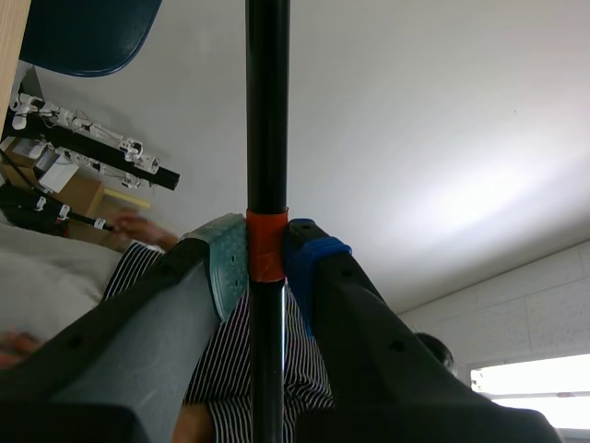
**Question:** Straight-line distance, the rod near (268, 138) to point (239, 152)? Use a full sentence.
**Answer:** The straight-line distance between the rod near (268, 138) and point (239, 152) is 5.0 feet.

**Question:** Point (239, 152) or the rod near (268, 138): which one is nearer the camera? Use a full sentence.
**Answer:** Of the rod near (268, 138) and point (239, 152), the one nearer the lens is the rod near (268, 138).

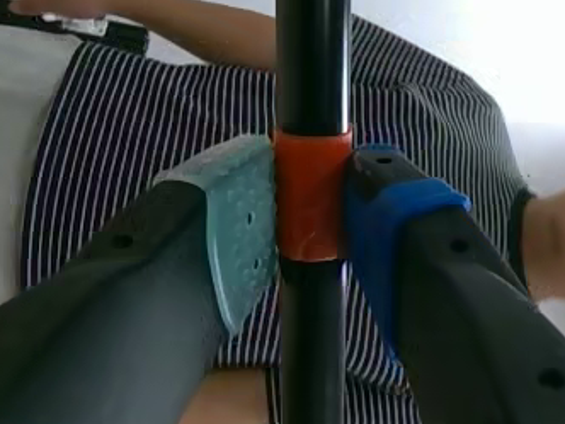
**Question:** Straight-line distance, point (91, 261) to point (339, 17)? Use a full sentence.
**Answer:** The straight-line distance between point (91, 261) and point (339, 17) is 0.2 feet.

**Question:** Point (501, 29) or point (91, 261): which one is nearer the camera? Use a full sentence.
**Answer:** Of point (91, 261) and point (501, 29), the one nearer the lens is point (91, 261).

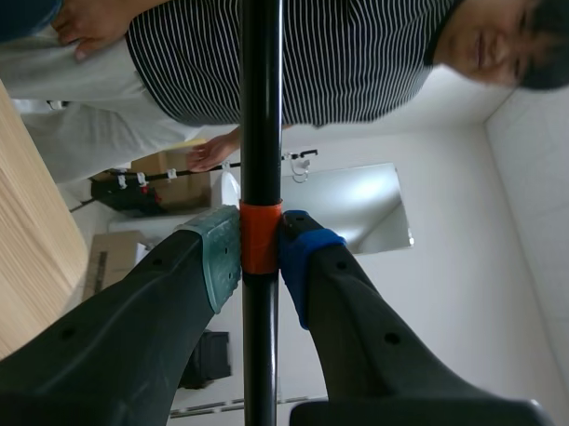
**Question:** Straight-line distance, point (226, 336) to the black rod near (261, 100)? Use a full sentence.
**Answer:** The straight-line distance between point (226, 336) and the black rod near (261, 100) is 7.2 feet.

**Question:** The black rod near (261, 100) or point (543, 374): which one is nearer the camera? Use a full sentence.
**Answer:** Of point (543, 374) and the black rod near (261, 100), the one nearer the lens is the black rod near (261, 100).

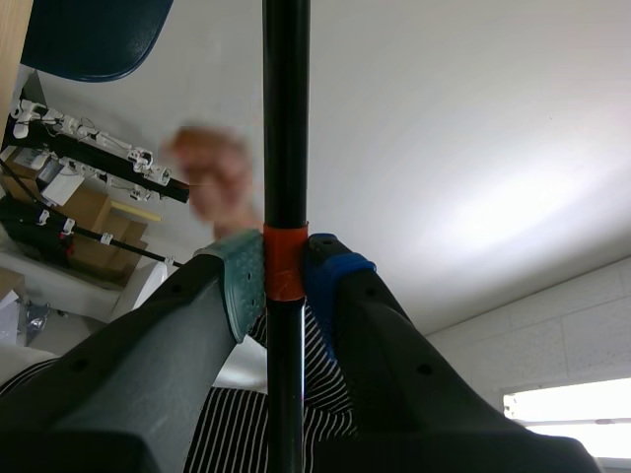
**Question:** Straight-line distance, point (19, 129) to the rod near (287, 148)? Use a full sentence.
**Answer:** The straight-line distance between point (19, 129) and the rod near (287, 148) is 5.6 feet.

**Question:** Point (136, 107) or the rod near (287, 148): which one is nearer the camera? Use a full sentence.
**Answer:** Of the rod near (287, 148) and point (136, 107), the one nearer the lens is the rod near (287, 148).

